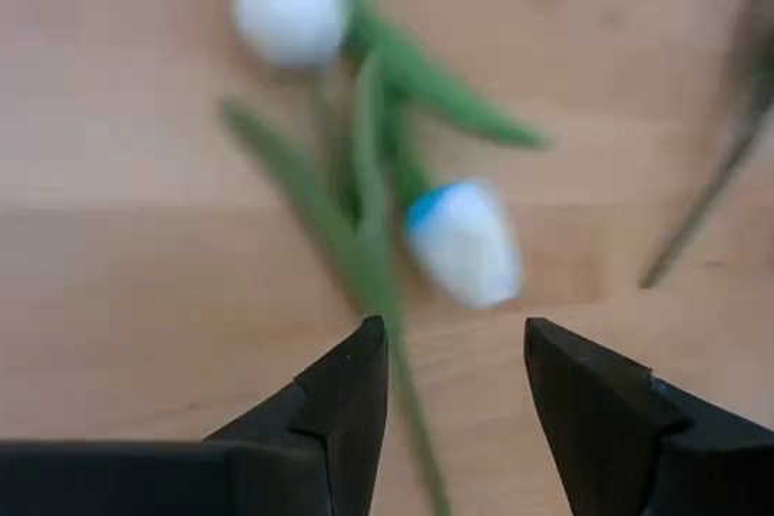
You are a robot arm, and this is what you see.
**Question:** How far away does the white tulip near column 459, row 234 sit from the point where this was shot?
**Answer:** 6.3 inches

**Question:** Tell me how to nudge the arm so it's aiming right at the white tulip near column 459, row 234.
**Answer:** Right by 0.2 inches; up by 0.4 inches

